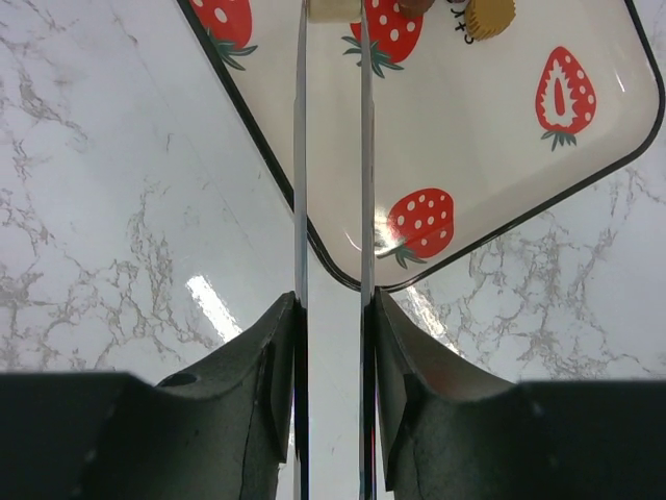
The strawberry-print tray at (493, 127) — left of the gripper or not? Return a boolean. false
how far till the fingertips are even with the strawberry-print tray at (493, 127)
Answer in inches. around 6.5 in
